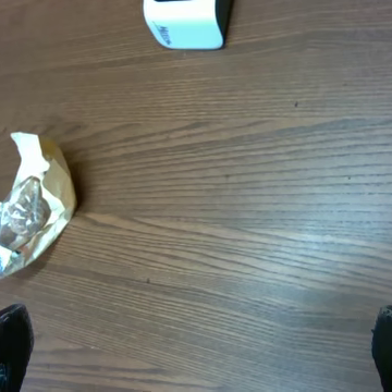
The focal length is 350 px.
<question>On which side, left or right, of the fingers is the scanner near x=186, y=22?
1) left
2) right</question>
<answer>1) left</answer>
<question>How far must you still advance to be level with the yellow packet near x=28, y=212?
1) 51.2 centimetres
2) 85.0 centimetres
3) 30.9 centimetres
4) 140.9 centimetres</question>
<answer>3) 30.9 centimetres</answer>
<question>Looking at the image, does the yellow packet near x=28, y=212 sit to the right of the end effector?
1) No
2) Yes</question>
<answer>1) No</answer>
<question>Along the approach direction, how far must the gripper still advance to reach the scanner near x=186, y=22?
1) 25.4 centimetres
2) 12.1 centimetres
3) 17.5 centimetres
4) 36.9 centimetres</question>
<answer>4) 36.9 centimetres</answer>
